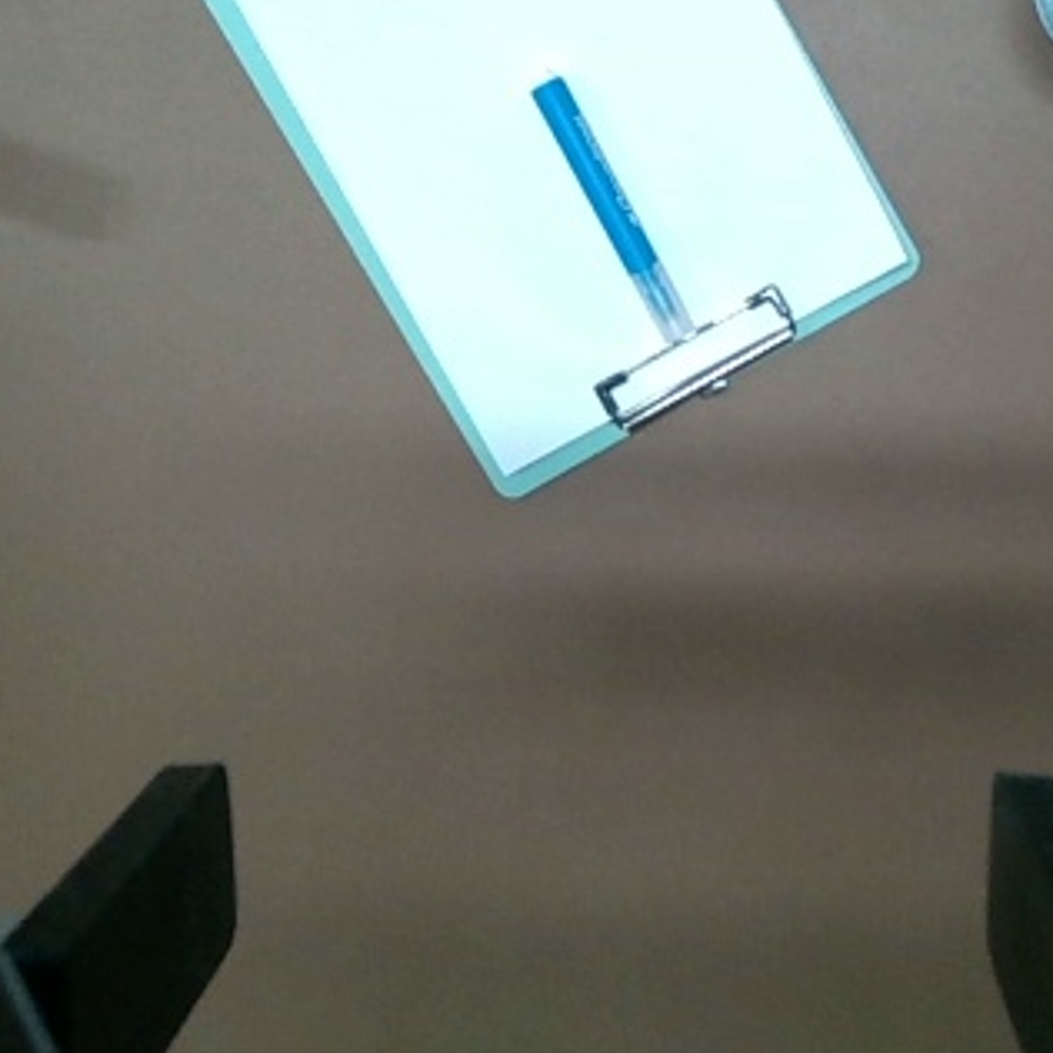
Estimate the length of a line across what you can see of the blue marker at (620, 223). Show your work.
Real size: about 12.7 cm
Opposite edges: (546, 84), (681, 337)
Apparent size = sqrt((681 - 546)^2 + (337 - 84)^2) = 287 px
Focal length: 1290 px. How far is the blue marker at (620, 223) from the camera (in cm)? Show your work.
Depth = focal length * real size / apparent size = 1290 * 12.7 / 287 = 57.1 cm
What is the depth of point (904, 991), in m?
0.620
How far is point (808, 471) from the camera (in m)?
0.594
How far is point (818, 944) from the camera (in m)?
0.620
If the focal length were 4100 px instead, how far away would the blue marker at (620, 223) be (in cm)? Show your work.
Depth = focal length * real size / apparent size = 4100 * 12.7 / 287 = 181.4 cm
